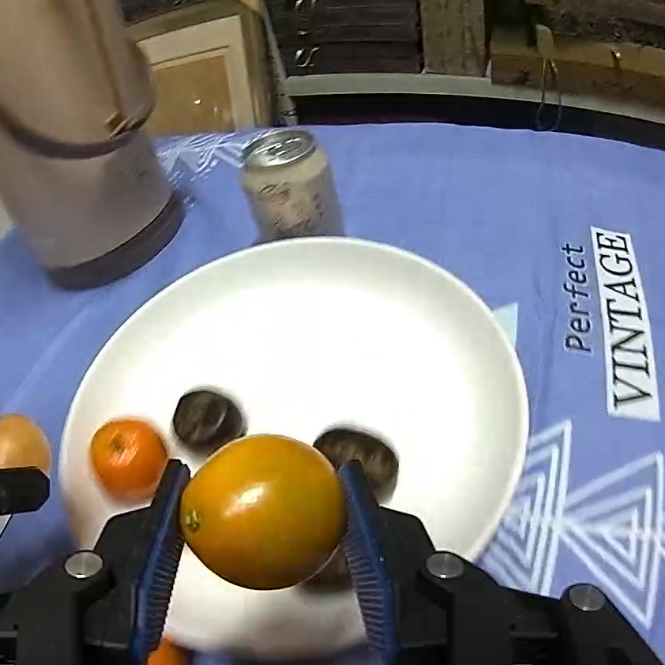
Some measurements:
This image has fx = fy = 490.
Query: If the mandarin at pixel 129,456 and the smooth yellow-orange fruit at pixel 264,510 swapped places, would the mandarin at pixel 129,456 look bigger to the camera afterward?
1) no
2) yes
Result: 2)
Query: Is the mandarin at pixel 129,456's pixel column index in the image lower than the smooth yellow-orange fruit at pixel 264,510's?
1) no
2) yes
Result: 2)
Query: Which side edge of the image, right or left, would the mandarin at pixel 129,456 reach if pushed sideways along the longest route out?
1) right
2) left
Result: 1)
